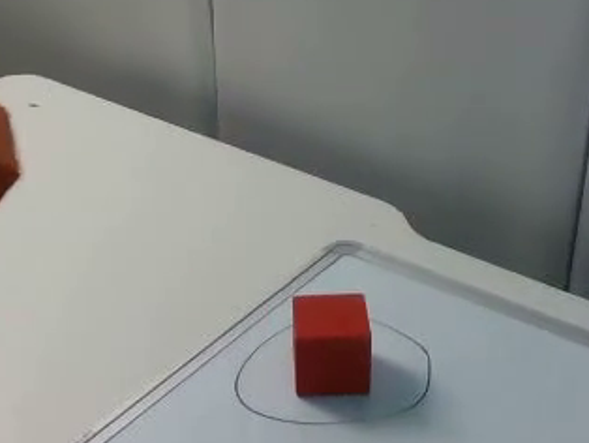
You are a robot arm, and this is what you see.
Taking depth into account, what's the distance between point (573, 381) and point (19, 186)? From point (573, 381) to point (19, 186) it is 51.5 cm.
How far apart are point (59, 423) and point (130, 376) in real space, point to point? Between point (59, 423) and point (130, 376), the distance is 6.4 cm.
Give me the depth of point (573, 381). The camera depth at point (573, 381) is 77.7 cm.
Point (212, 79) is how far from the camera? From the lens, point (212, 79) is about 113.7 cm away.
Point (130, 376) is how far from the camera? In camera coordinates, point (130, 376) has a depth of 79.0 cm.
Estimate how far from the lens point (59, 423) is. In camera coordinates, point (59, 423) has a depth of 74.8 cm.
